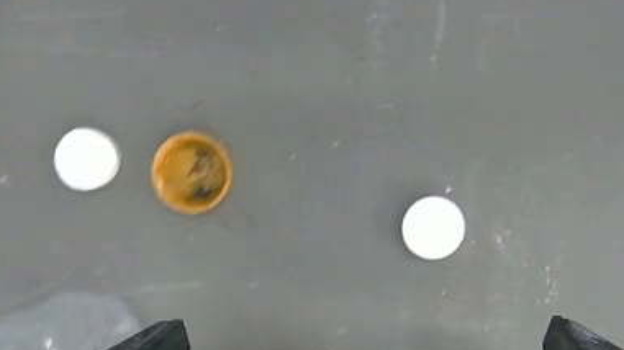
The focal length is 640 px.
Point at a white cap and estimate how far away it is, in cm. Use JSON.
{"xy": [433, 224], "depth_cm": 32.7}
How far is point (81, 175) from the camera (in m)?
0.336
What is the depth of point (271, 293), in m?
0.348
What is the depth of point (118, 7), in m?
0.331
